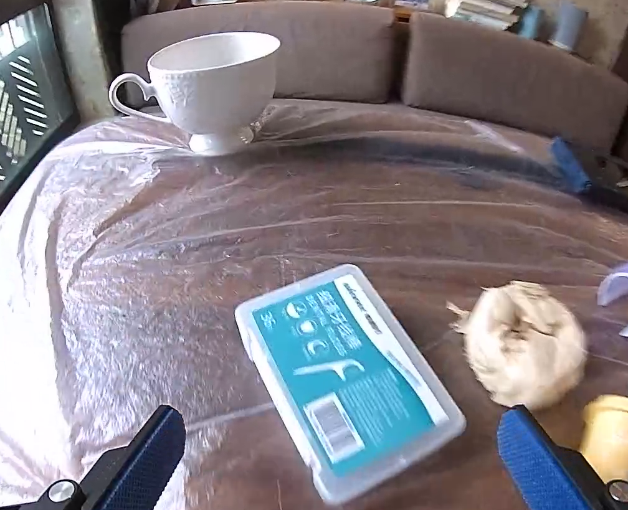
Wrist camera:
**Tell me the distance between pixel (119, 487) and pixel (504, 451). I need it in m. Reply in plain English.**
The Euclidean distance from pixel (119, 487) to pixel (504, 451) measures 0.11 m.

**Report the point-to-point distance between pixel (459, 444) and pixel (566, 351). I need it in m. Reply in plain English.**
The distance from pixel (459, 444) to pixel (566, 351) is 0.06 m.

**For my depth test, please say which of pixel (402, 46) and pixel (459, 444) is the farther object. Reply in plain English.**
Between pixel (402, 46) and pixel (459, 444), the more distant from the lens is pixel (402, 46).

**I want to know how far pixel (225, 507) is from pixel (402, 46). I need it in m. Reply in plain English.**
Going straight from pixel (225, 507) to pixel (402, 46) covers 1.35 m.

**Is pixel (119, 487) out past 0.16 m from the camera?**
no

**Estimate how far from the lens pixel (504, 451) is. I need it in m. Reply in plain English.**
In this image, the depth of pixel (504, 451) is roughly 0.09 m.

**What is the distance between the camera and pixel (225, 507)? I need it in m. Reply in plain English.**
Pixel (225, 507) sits 0.11 m from the camera.

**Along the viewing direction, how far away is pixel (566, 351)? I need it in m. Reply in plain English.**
Looking through the camera, pixel (566, 351) is about 0.13 m away.

